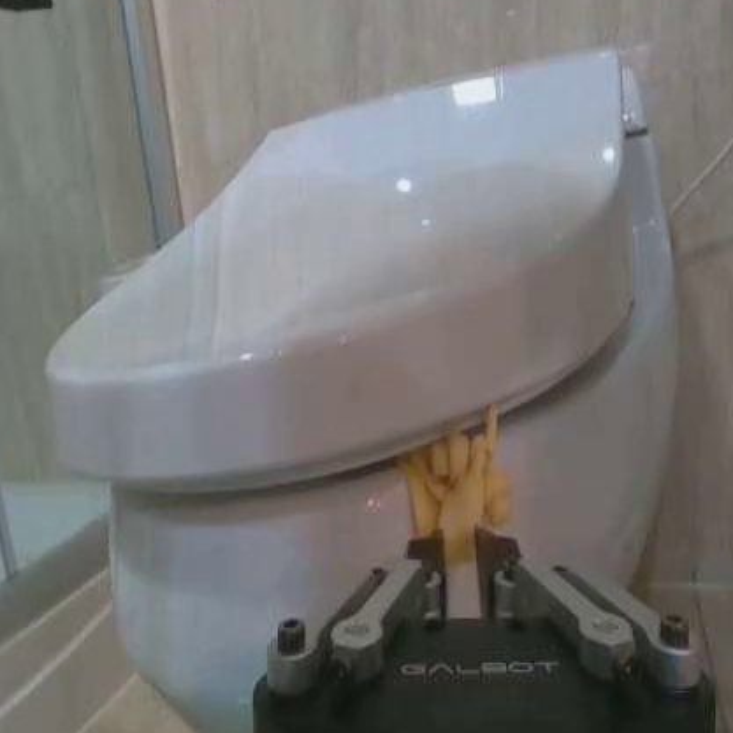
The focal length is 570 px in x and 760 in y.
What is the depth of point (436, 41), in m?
0.865
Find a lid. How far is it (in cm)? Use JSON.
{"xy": [273, 364], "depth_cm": 21.2}
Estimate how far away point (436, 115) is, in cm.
52.1
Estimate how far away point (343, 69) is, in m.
0.909
